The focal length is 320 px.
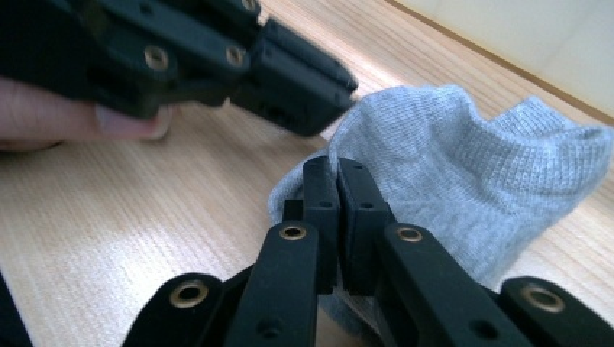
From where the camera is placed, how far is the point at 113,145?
0.137 m

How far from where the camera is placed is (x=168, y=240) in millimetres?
117

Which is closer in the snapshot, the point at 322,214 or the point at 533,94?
the point at 322,214

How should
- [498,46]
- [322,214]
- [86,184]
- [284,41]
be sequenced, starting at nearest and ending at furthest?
[322,214] → [284,41] → [86,184] → [498,46]

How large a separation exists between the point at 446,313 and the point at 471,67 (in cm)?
14.5

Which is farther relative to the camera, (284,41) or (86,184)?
(86,184)

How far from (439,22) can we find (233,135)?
12.2 cm

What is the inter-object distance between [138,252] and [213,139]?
0.054m

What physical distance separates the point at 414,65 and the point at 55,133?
0.149m

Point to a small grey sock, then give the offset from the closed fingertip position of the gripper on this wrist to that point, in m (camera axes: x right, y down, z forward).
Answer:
(464, 166), offset (0.036, -0.008, -0.023)

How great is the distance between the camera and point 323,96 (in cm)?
10.1

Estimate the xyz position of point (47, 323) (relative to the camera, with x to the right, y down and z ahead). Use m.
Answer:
(-0.086, 0.050, 0.103)

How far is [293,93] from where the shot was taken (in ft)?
0.326

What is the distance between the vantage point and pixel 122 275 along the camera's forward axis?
0.111 m

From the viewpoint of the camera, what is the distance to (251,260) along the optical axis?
0.370ft

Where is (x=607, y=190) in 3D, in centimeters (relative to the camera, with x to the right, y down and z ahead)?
(11.8, 0.7, 12.3)

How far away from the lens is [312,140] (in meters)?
0.137

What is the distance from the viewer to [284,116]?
0.109 m
